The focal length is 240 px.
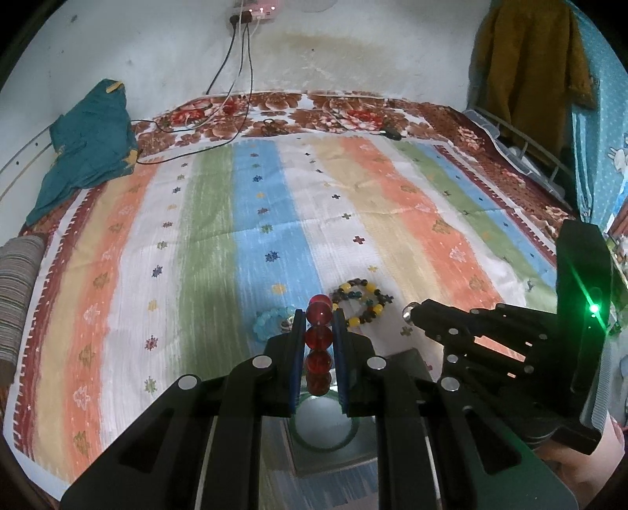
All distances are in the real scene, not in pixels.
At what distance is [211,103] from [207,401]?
3.409 ft

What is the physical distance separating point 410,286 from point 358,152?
1.497 feet

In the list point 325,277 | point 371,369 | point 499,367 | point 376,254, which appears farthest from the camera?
point 376,254

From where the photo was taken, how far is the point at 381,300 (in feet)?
1.065

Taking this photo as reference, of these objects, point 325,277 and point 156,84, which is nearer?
point 325,277

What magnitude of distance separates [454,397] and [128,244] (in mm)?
493

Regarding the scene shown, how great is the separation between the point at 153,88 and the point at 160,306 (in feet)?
3.104

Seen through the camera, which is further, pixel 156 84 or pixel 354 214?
pixel 156 84

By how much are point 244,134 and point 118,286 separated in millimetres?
595

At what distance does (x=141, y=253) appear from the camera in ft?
1.104

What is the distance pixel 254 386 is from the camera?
0.065 m

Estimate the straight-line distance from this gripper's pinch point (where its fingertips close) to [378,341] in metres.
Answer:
0.188

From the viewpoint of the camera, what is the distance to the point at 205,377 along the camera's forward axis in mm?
230

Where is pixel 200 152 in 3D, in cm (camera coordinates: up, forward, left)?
(30.8, 58.5, 33.8)

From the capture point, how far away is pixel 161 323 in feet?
0.869

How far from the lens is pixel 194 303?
29.4cm

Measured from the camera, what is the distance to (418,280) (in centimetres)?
35.6

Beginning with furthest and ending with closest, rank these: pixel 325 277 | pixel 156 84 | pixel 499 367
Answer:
pixel 156 84 > pixel 325 277 > pixel 499 367

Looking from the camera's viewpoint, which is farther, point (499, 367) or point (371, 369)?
point (499, 367)

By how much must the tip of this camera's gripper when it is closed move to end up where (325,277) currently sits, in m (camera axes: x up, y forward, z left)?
(0.008, 0.217, -0.011)

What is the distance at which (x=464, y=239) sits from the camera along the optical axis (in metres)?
0.436

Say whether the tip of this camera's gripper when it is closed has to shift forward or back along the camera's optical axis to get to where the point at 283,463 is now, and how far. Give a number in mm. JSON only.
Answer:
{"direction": "forward", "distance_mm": 46}

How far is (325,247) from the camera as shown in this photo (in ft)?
1.263

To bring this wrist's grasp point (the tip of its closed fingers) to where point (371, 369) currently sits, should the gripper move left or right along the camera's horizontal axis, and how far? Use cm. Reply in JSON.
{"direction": "right", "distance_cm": 1.8}

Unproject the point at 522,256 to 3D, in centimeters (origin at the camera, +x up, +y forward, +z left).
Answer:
(0.5, 42.8, -49.0)

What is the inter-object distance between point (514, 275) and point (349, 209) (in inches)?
14.93

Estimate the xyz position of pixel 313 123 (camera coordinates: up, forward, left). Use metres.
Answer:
(0.473, 0.751, 0.017)
